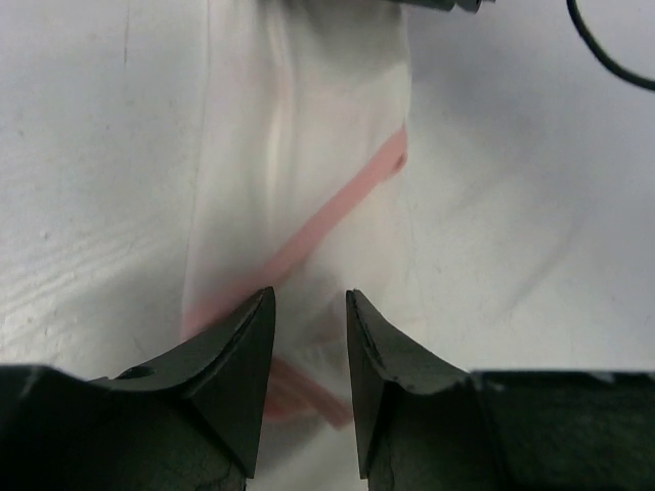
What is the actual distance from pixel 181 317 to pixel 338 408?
72mm

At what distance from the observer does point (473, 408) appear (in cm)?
3.2

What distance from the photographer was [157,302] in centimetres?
13.9

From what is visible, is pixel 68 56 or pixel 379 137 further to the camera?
pixel 379 137

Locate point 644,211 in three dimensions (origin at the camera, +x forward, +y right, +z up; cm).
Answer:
(28.0, 22.5, 2.7)

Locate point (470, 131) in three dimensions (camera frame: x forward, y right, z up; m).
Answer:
(0.216, 0.078, 0.064)

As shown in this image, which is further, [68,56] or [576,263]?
[576,263]

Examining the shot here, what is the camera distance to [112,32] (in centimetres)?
14.4

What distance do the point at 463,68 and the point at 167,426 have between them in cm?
22.9

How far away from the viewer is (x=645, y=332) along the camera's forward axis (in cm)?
26.1

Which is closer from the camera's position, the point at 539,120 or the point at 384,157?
the point at 384,157

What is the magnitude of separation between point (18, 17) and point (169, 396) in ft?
0.488

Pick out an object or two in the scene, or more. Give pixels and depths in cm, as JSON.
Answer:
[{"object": "underwear", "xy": [306, 153], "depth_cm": 17.1}]

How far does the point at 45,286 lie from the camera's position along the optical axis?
0.125 m

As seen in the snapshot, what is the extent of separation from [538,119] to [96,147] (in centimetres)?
23.8

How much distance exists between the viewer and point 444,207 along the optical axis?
0.659 feet

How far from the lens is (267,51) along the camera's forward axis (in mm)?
170

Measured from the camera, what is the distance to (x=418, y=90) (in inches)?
8.01
